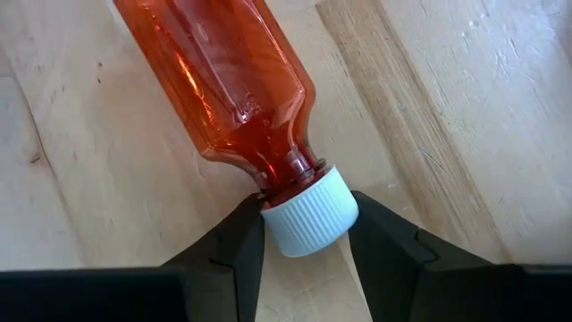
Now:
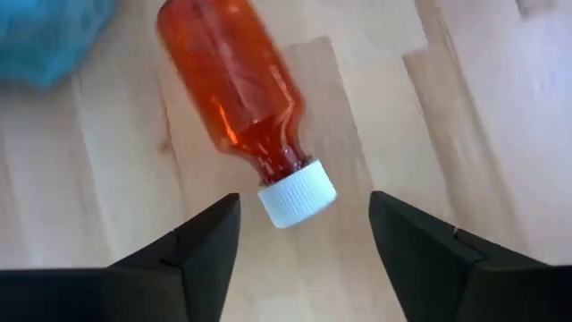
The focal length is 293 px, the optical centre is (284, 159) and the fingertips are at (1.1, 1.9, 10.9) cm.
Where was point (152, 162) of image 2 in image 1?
[20, 177]
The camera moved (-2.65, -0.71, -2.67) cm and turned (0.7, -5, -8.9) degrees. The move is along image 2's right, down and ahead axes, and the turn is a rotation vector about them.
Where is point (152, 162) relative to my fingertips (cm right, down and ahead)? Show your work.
Same point in image 1: (20, 177)
Lens distortion: small
With the camera's turn undone = (20, 177) rotated by (-0.7, 5, 8.9) degrees = (63, 143)
Shift in x = 63 - 152 = -89 px
Pixels from centre = 63 - 284 = -221 px
Depth = (focal length * move right - pixels from centre * move ahead) / shift = (293 * (-2.65) - (-221) * (-2.67)) / (-89) = (-776.45 - 590.07) / (-89) = -1366.52 / (-89) = 15.4 cm
Right of the camera = (x - centre x) * depth / focal length = (152 - 284) * 15.4 / 293 = -6.9 cm
Down from the camera = (y - centre y) * depth / focal length = (162 - 159) * 15.4 / 293 = 0.2 cm
From the fingertips = (right, down, depth) - fingertips = (-6.9, 0.2, 15.4) - (1.1, 1.9, 10.9) = (-8.0, -1.7, 4.5) cm
Between the fingers? no
